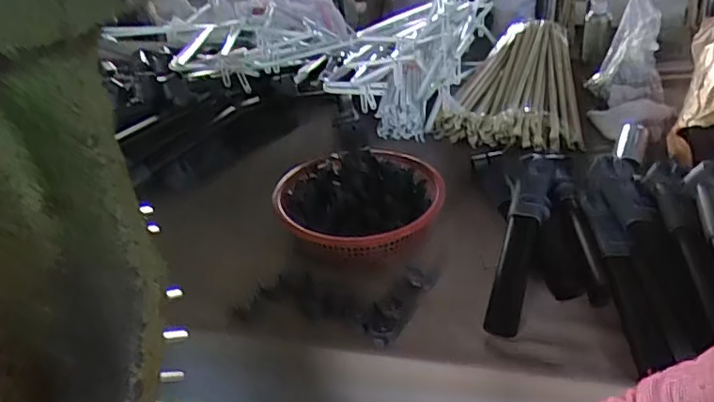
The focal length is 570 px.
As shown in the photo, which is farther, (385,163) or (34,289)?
(385,163)

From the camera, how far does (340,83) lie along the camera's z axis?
1571 mm

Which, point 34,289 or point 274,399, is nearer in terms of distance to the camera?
point 34,289

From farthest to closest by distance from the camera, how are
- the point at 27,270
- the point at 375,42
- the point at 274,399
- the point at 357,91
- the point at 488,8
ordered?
the point at 488,8, the point at 375,42, the point at 357,91, the point at 274,399, the point at 27,270

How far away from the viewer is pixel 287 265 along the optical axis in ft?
3.488

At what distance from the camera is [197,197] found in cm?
123.2

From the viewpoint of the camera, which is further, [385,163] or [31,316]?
[385,163]

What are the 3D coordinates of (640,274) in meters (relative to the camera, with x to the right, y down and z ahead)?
(0.428, 0.111, 0.859)

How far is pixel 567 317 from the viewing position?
0.848 m

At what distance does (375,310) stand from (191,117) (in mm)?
637

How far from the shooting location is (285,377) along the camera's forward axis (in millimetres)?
899

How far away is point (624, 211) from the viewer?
3.220ft

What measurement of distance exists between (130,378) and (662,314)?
814mm

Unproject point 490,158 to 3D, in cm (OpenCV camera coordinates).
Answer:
(27.4, -8.8, 116.4)

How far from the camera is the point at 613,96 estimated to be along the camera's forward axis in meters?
1.443

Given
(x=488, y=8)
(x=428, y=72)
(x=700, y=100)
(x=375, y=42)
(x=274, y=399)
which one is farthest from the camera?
(x=488, y=8)

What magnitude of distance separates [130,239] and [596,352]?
753 millimetres

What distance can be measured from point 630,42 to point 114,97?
1360mm

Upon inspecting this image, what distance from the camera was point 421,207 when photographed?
41.14 inches

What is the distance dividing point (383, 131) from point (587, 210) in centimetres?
57.5

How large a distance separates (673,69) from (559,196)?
772mm

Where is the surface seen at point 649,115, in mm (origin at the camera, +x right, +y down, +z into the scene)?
(698, -203, 1355)

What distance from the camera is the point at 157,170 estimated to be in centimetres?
120.9
